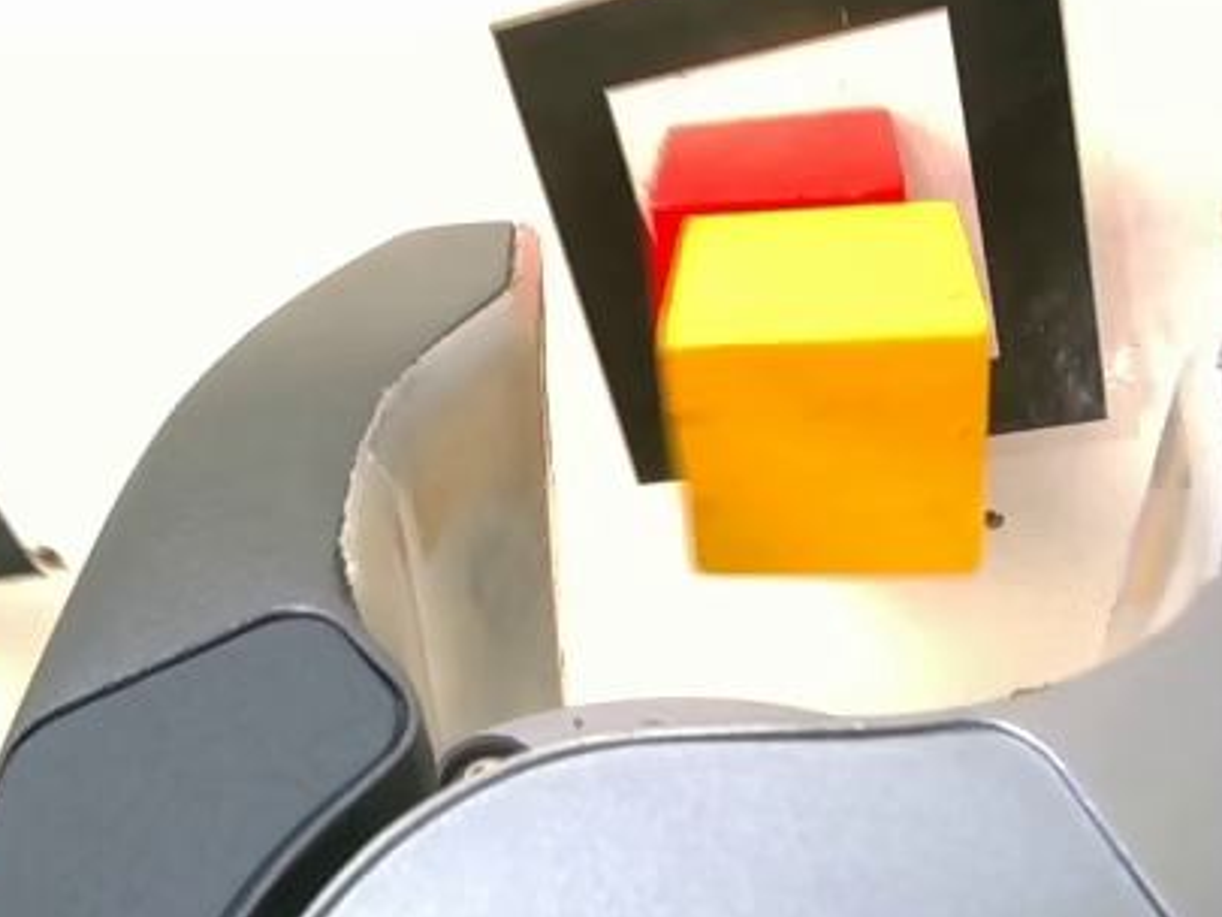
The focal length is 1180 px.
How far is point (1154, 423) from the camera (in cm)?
23.3
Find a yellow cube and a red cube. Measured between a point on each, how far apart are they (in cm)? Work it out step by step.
Yellow cube: pixel (822, 336), depth ≈ 14.9 cm
Red cube: pixel (810, 161), depth ≈ 19.8 cm
Gap in the image plane ≈ 3.1 cm
Depth gap = 19.8 − 14.9 = 4.9 cm
Total distance = √(gap in the image plane² + depth gap²) = √(3.1² + 4.9²) = 5.8 cm
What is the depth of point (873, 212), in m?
0.17
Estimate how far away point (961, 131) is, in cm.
21.2
